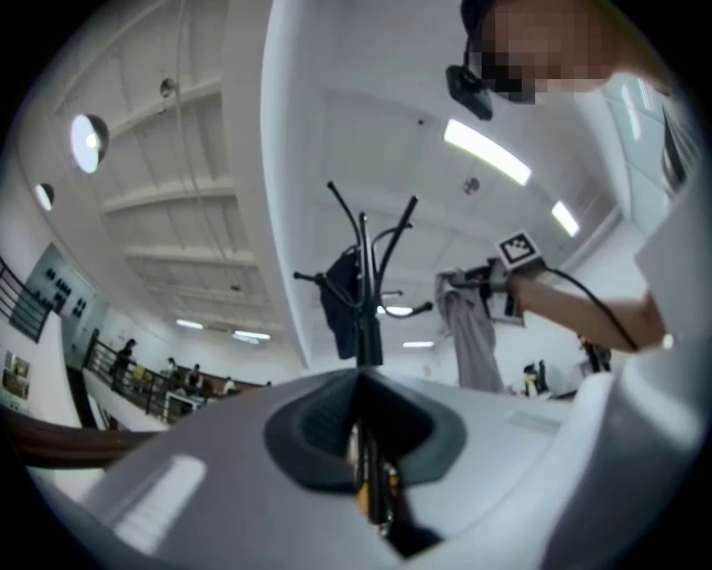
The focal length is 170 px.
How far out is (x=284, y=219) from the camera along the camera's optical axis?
130.6 centimetres

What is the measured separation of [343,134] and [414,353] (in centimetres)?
724.7

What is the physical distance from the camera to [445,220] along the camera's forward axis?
2734 mm

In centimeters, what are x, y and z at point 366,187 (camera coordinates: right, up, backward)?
(13.9, 147.9, -232.5)

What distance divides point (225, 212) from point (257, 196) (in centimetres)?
242.7

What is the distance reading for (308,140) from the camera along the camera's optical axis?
162.6cm

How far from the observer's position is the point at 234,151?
615 mm

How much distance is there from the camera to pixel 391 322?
5.375 meters

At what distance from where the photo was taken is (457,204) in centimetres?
246.1

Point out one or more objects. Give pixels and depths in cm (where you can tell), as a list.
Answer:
- dark garment (336, 304)
- grey garment (472, 340): 27.6 cm
- coat rack (365, 323): 31.3 cm

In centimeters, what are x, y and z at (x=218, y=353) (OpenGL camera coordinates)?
(-473.5, -233.9, -452.2)

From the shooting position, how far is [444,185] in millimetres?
2220

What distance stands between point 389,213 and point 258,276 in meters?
3.076

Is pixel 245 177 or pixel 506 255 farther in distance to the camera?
pixel 245 177

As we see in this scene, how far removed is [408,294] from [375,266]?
432.1 centimetres

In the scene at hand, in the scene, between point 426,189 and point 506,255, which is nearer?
point 506,255

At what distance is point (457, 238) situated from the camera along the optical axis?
308.5 centimetres

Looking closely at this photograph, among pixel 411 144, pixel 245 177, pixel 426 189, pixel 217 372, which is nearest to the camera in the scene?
pixel 245 177
